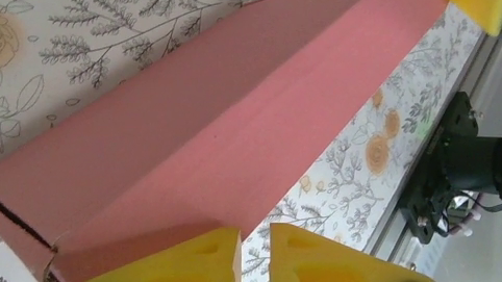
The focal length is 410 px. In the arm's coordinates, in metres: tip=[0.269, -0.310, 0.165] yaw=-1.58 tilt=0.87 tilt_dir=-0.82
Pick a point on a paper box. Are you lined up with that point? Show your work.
Paper box: at (190, 151)
Going straight down, the gripper lands at: (60, 187)
Error right in the picture ≈ -0.005 m, after correcting for the viewing angle (in raw pixels, the point is right of the landing spot)
Error up in the picture ≈ 0.021 m
Picture right, in the arm's axes = (cos(yaw), sin(yaw)) = (cos(-1.58), sin(-1.58)) = (-0.009, -1.000)
Picture up, in the arm's axes = (-sin(yaw), cos(yaw)) = (1.000, -0.009)
Move = error right * picture right + error up * picture up = -0.005 * (-0.009, -1.000) + 0.021 * (1.000, -0.009) = (0.021, 0.005) m
Target = tip + move = (0.269, -0.310) + (0.021, 0.005) = (0.290, -0.305) m
Distance to move = sqrt(0.021^2 + 0.005^2) = 0.022 m
Lined up (within 0.02 m)? 0.022 >= 0.02, so no
